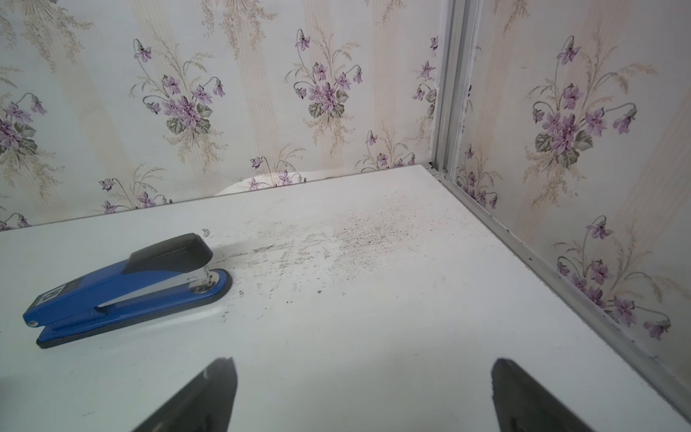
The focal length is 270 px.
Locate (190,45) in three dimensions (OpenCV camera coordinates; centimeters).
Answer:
(-22.3, -22.8, 39.7)

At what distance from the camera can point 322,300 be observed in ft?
0.846

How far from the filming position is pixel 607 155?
27.2 centimetres

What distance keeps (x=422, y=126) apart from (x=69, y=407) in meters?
0.556

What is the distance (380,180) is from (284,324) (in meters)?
0.282

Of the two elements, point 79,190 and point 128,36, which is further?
point 79,190

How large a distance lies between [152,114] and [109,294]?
0.296 metres

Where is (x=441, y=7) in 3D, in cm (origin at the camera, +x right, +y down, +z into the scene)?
(15.4, -30.9, 42.8)

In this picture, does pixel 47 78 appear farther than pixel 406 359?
Yes

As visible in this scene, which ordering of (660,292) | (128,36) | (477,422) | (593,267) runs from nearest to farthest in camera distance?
1. (477,422)
2. (660,292)
3. (593,267)
4. (128,36)

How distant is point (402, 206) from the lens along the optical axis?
381mm

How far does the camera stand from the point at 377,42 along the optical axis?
437 mm

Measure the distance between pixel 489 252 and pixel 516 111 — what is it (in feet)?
0.707

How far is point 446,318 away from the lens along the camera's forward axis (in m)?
0.233

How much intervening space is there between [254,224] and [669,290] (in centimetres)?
45.0

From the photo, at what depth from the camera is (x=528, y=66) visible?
0.349 m

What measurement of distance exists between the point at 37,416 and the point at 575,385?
381mm

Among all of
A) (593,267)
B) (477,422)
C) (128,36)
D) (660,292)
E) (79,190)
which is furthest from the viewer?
(79,190)

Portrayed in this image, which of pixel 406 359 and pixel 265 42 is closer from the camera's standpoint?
pixel 406 359

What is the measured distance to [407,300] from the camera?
0.826 ft

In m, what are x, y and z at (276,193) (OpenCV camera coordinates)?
(-0.111, -0.034, 0.441)

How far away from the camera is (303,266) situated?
29.9 cm

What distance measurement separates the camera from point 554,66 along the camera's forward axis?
31.4 cm
